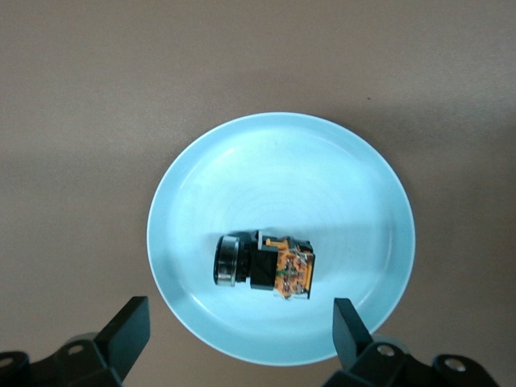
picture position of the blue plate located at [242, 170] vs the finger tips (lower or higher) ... higher
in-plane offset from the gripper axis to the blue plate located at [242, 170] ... 0.3 cm left, 7.6 cm up
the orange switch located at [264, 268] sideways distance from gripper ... 1.3 cm right
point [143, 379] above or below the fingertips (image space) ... below
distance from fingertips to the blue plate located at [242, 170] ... 10.0 cm
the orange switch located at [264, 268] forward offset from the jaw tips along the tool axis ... 4.6 cm
